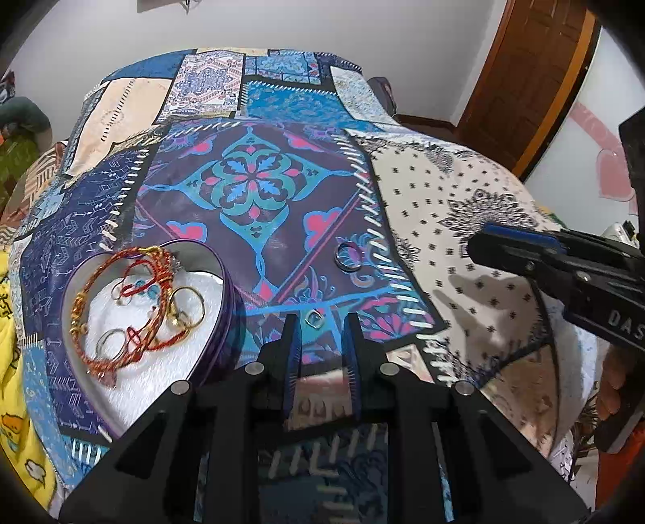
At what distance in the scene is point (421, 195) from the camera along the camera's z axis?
0.740ft

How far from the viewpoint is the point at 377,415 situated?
65 mm

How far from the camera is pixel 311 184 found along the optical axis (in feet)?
0.607

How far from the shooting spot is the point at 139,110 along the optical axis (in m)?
0.325

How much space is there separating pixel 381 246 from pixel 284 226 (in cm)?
7.6

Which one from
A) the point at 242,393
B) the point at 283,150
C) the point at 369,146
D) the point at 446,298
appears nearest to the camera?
the point at 242,393

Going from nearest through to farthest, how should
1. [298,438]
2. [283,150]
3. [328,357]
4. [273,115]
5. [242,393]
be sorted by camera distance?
1. [242,393]
2. [298,438]
3. [328,357]
4. [283,150]
5. [273,115]

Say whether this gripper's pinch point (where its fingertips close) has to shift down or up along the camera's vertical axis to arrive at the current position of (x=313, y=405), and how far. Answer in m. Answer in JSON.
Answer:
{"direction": "down", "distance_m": 0.039}

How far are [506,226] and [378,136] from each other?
201 mm

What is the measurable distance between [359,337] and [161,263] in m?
0.097

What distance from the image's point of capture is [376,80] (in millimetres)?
1216

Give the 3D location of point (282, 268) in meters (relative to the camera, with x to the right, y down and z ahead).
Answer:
(-0.026, 0.006, 0.155)

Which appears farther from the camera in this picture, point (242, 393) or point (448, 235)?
point (448, 235)

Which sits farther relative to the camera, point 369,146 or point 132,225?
point 369,146

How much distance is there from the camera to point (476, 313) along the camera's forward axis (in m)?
0.164

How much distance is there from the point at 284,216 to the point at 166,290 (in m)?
0.099

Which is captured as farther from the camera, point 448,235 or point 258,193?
point 448,235

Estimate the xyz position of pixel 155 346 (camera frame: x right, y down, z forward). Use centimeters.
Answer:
(-7.2, 3.7, 8.3)

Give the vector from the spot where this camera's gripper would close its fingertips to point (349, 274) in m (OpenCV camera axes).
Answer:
(0.018, -0.025, 0.036)

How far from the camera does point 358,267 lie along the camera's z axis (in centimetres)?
17.2

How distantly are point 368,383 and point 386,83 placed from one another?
1648mm

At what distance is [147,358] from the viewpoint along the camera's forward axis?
0.079 m

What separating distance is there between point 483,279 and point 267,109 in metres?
0.446

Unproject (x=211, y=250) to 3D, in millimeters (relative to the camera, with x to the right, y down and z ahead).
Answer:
(-55, -5, 111)

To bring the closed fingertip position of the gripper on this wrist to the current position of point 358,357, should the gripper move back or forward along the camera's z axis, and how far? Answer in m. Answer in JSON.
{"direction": "back", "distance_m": 0.043}

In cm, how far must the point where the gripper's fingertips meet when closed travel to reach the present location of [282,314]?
2.4

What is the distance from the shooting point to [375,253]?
0.184 metres
